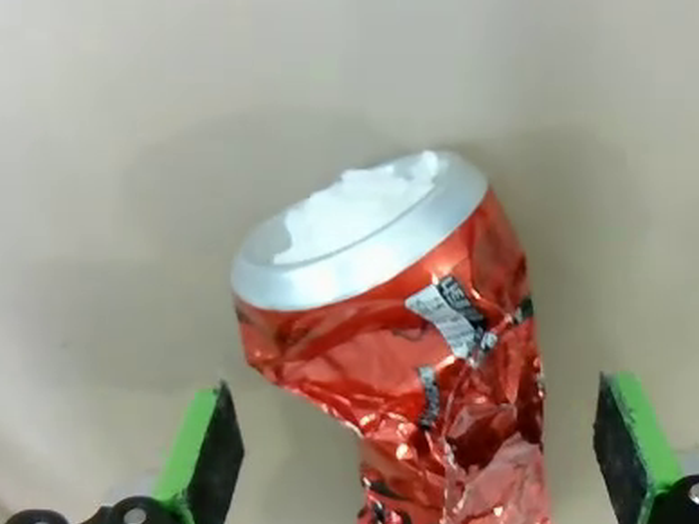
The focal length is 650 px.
I'm checking: the spot at column 74, row 312 further than 0.1 metres from the camera? Format: JSON -> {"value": true}
How far back is the spot at column 240, row 72 relative to the spot at column 483, row 404, as seen by the camera? Give it in m. Format: JSON -> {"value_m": 0.022}
How far back from the lens is the spot at column 197, row 90? Give it in m. Format: JSON -> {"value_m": 0.139}
I want to know how far the spot at column 363, row 254 is from the camera. Give it in m. Format: JSON -> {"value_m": 0.102}
Compare the depth of the spot at column 267, row 265 and the spot at column 245, row 496. Which is farther? Format: JSON -> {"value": "spot at column 245, row 496"}
